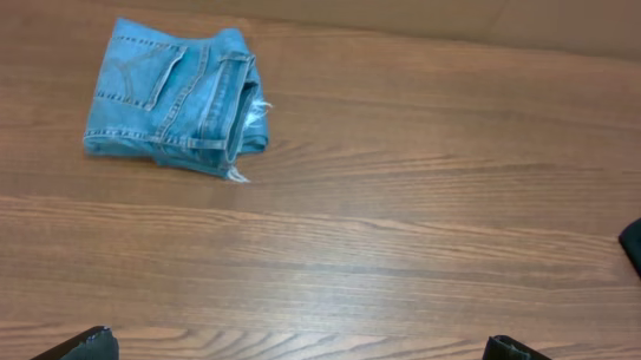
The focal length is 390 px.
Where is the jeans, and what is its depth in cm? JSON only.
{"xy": [178, 105], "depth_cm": 52.3}
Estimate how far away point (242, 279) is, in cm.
50.3
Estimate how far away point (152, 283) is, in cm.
48.9
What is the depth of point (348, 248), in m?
0.54
